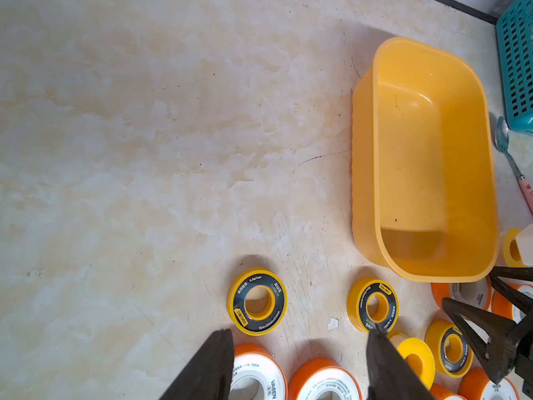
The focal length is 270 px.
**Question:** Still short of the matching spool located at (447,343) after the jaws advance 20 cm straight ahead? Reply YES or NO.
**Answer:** NO.

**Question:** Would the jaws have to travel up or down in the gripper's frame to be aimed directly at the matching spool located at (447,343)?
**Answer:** To aim directly at the matching spool located at (447,343), the end effector must shift, in its own frame, down.

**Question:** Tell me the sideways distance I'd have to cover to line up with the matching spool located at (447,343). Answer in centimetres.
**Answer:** 18 cm right to line up with the matching spool located at (447,343).

